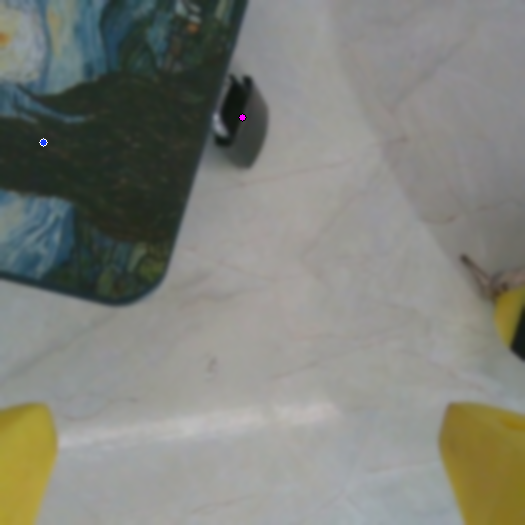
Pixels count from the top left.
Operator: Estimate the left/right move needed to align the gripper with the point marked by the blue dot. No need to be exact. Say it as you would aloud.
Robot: left: six centimetres
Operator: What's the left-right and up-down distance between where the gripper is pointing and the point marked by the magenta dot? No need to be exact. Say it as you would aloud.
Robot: left: zero centimetres and up: five centimetres
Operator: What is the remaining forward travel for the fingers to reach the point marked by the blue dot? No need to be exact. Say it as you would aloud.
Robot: five centimetres
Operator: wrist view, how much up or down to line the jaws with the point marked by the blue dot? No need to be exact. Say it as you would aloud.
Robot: up: five centimetres
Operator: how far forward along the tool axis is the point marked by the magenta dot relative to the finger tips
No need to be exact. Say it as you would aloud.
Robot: twelve centimetres
